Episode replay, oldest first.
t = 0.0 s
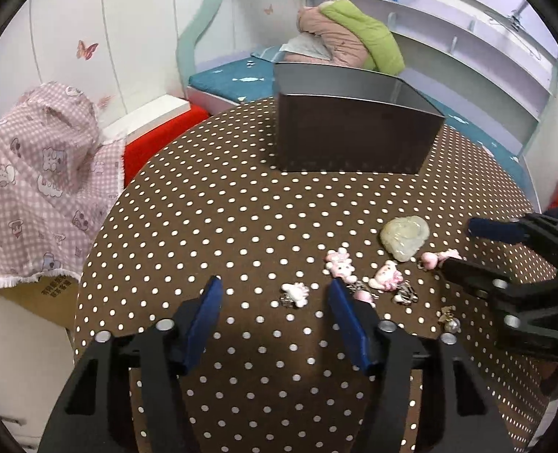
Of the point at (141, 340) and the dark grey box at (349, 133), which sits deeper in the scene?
the dark grey box at (349, 133)
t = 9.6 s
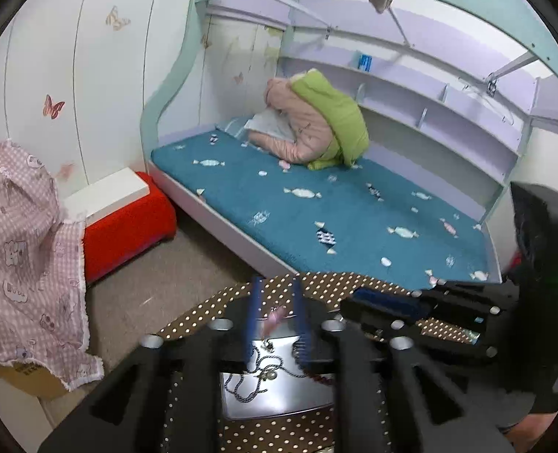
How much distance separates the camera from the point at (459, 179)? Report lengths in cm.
114.6cm
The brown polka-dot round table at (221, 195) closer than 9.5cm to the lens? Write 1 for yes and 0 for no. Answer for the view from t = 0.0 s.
0
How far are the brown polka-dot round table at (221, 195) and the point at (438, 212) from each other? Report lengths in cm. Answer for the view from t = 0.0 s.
18.5cm
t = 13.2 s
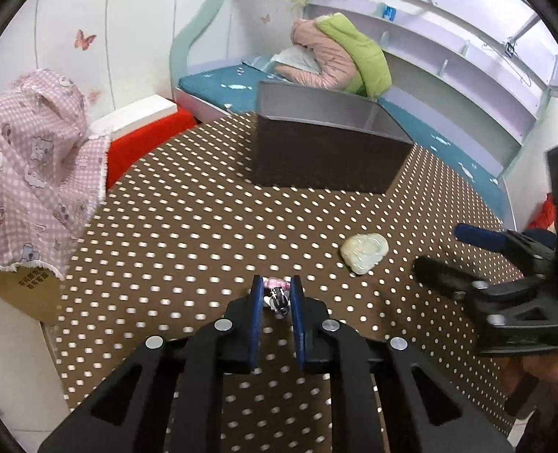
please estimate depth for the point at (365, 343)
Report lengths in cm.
6.7cm
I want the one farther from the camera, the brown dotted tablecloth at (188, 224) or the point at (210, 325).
the brown dotted tablecloth at (188, 224)
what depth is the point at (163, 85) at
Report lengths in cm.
102.6cm
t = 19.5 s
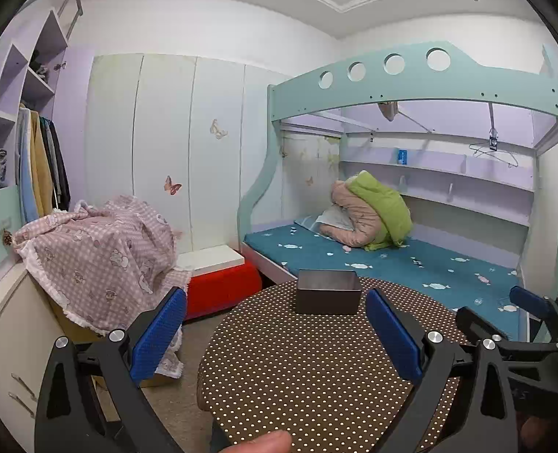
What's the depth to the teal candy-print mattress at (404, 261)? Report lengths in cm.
132.8cm
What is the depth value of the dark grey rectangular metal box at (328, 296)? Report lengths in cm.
45.4cm
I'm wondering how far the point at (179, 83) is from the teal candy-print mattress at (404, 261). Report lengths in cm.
195.6cm
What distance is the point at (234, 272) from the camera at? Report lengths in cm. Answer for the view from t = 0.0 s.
13.0cm
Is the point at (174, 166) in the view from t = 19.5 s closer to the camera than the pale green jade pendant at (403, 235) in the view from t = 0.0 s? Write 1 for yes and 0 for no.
0
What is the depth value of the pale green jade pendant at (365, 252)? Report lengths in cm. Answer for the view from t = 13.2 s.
16.2cm
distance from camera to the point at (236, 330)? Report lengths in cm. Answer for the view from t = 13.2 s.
7.7cm
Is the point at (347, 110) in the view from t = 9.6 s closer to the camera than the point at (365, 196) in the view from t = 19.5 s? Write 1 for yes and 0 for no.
1
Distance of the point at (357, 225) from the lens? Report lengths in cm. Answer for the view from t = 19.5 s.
154.2cm
